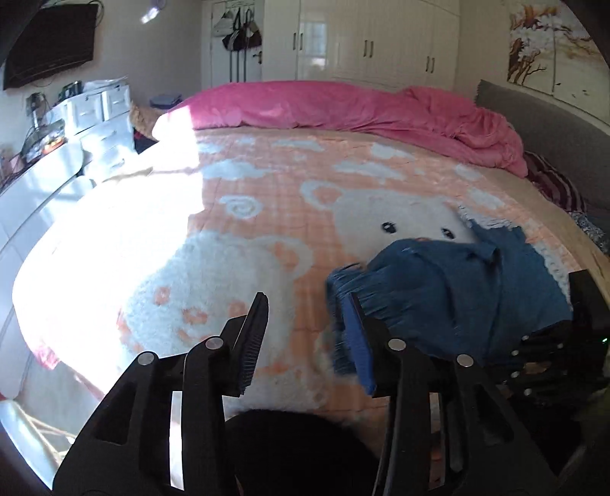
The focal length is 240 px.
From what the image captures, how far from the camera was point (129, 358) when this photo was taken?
0.549ft

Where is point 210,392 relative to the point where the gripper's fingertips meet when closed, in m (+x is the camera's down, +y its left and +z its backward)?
(0.007, 0.026, 0.078)

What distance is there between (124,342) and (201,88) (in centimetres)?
353.4

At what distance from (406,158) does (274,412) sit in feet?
2.13

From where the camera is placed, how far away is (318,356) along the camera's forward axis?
0.20 meters

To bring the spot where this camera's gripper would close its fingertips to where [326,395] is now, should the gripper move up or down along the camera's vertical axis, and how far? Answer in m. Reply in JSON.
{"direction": "down", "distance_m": 0.101}

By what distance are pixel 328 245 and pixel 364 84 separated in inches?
105.93

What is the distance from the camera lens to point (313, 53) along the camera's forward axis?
1948 mm

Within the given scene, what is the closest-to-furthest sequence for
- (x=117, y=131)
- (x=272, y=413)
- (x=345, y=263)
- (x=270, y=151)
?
(x=272, y=413) < (x=345, y=263) < (x=270, y=151) < (x=117, y=131)

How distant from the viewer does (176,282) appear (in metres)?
0.24

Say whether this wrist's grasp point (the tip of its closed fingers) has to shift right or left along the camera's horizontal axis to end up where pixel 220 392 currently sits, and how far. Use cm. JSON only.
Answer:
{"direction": "left", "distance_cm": 2.6}

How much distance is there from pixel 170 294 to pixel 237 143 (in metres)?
0.52

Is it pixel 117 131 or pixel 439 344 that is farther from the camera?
pixel 117 131

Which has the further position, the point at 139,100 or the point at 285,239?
the point at 139,100

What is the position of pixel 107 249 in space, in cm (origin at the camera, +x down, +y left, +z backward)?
(0.8, 30.1, -26.6)

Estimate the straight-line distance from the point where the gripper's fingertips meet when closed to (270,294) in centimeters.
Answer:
11.7

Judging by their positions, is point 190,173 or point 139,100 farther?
point 139,100

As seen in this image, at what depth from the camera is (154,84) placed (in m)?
1.53

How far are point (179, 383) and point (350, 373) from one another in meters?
0.16

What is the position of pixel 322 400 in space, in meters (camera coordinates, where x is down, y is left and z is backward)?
(0.139, -0.016, -0.176)

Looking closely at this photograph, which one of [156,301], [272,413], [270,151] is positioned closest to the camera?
[272,413]

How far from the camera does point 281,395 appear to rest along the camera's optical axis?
17.6 centimetres

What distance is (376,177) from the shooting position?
49.4 cm

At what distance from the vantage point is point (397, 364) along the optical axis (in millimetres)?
67

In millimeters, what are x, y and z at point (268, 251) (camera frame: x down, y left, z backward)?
(9, 44, -289)

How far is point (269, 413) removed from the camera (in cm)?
16.5

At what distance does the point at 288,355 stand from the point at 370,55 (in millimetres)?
2892
